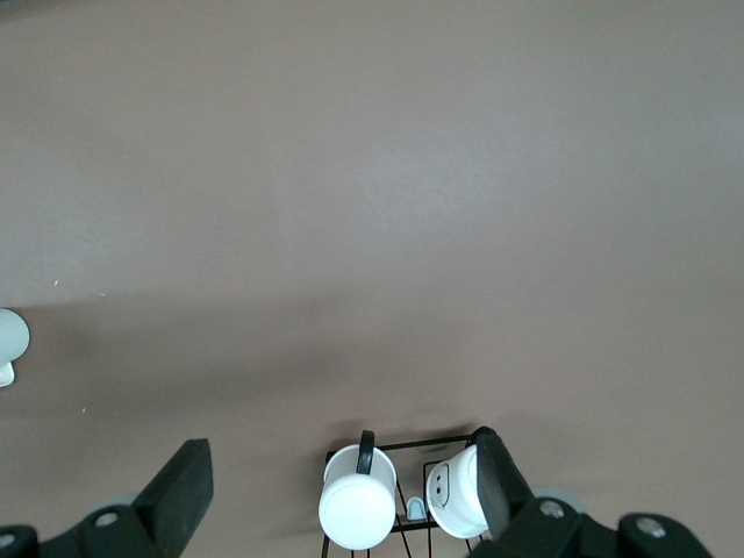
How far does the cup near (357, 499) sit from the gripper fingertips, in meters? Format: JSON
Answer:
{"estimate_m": 0.383}
